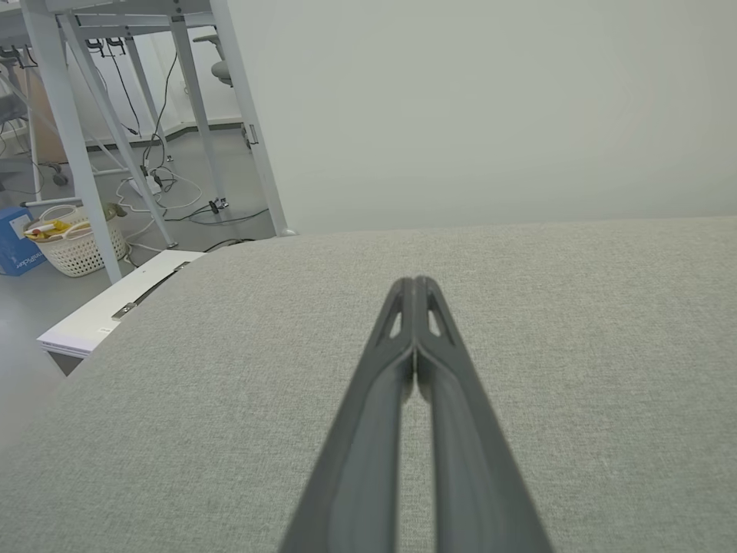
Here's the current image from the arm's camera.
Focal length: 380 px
Out of the spot at <629, 451> and the spot at <447, 180>, closest to the camera is the spot at <629, 451>.
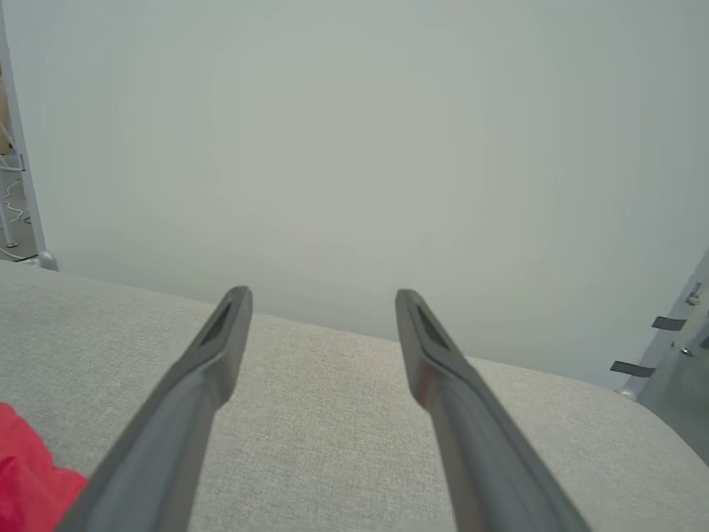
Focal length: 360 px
Out of the spot at <300, 335> and the spot at <416, 320>, closest to the camera is the spot at <416, 320>.
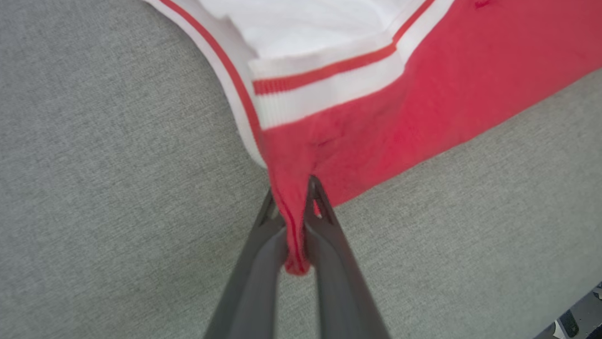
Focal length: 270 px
Out of the spot at <40, 209> and the spot at <490, 221>, closest to the camera is the spot at <40, 209>.
